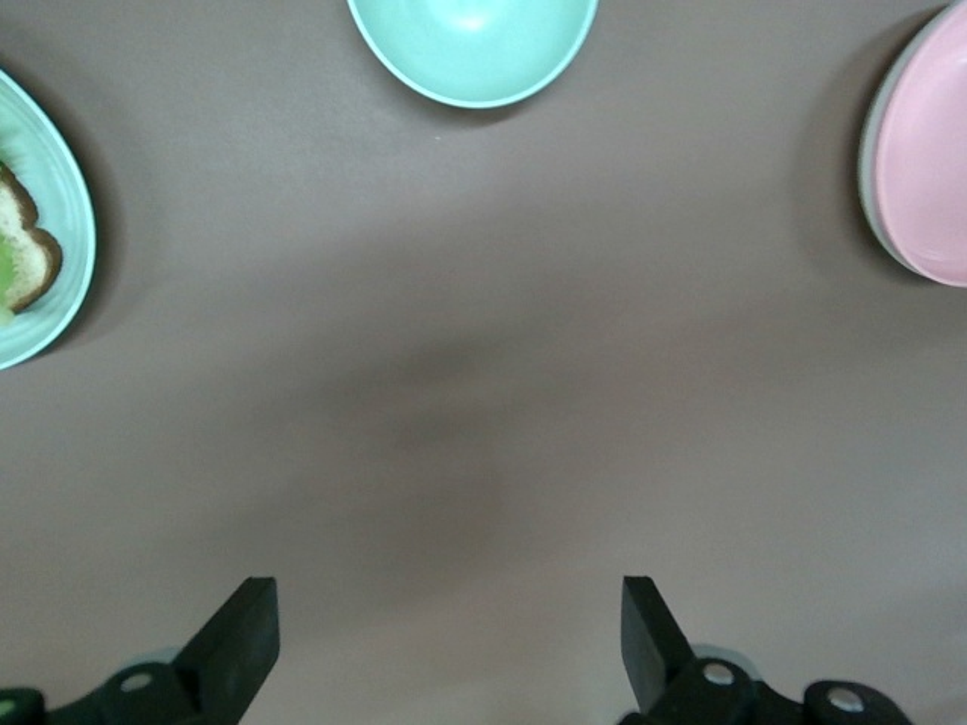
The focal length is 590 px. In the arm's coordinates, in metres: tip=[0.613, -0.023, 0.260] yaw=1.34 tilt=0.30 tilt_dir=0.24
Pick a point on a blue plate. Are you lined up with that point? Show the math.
Blue plate: at (472, 53)
Going straight down, the gripper lands at: (420, 332)
Gap right in the image ~ 0.041 m
Gap up in the image ~ 0.172 m
Image right, in the arm's axes = (cos(yaw), sin(yaw)) = (cos(1.34), sin(1.34)) = (0.229, 0.973)
Image up, in the arm's axes = (-sin(yaw), cos(yaw)) = (-0.973, 0.229)
Move = gap right * image right + gap up * image up = 0.041 * (0.229, 0.973) + 0.172 * (-0.973, 0.229) = (-0.158, 0.079) m
Target = tip + move = (0.613, -0.023) + (-0.158, 0.079) = (0.455, 0.056) m
Length of the move = sqrt((-0.158)**2 + 0.079**2) = 0.177 m
Lined up (within 0.02 m)? 0.177 >= 0.02, so no
